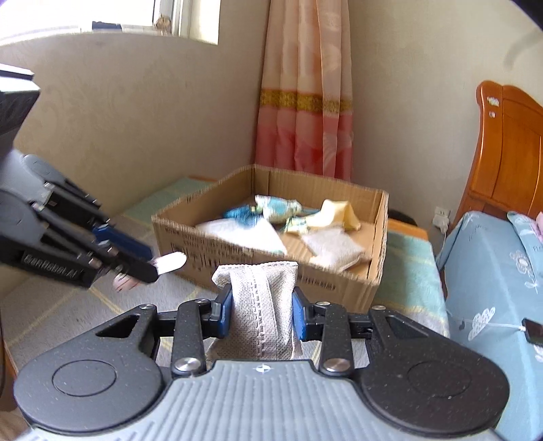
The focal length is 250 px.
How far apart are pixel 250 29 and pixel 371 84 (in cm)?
63.2

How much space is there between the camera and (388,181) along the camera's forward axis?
1.139m

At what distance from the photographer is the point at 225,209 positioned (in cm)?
42.7

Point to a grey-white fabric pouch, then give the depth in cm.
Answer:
(259, 305), 12.4 cm

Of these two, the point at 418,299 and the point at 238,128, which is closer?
the point at 418,299

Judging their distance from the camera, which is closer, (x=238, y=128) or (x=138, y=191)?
(x=138, y=191)

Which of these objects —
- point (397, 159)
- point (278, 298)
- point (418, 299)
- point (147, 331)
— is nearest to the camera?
point (147, 331)

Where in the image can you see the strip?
[171, 261]

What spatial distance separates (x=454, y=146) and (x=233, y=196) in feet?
3.701

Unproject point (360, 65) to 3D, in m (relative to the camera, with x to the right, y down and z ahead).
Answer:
(0.452, -0.782, 0.929)

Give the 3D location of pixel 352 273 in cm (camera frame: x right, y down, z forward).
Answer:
(11.0, 5.0, 29.7)

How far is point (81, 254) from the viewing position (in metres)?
0.113

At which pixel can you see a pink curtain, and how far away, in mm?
[301,101], 773 mm

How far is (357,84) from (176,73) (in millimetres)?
884

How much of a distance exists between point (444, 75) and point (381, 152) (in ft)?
1.757

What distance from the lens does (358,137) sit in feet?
3.619

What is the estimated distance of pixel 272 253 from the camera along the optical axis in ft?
0.735

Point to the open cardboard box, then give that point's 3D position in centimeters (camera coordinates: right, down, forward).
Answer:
(339,285), at (6.6, 4.5, 20.9)

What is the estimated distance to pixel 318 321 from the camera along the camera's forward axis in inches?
3.71

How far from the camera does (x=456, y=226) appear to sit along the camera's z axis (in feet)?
2.920

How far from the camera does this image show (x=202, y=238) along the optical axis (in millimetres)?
255
